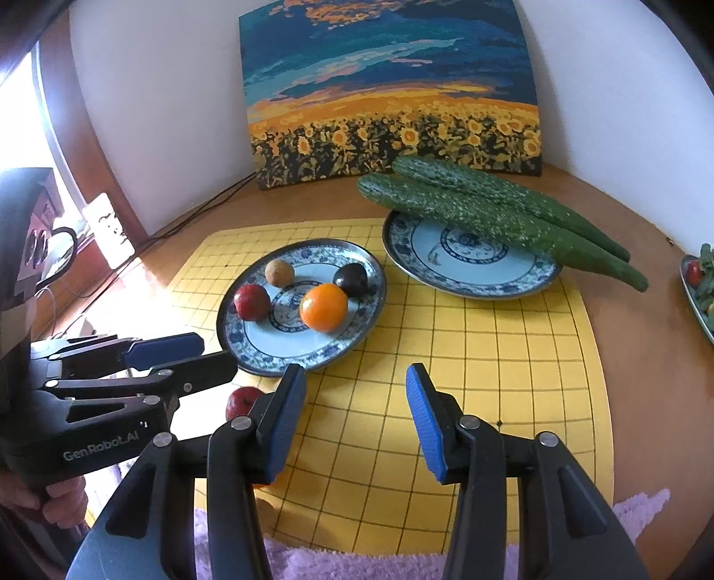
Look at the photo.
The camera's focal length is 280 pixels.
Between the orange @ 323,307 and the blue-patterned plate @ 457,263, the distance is 123 mm.
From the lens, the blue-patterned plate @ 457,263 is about 226 mm away.
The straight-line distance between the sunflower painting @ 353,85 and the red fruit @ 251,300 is 366 mm.
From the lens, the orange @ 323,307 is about 183 mm away.
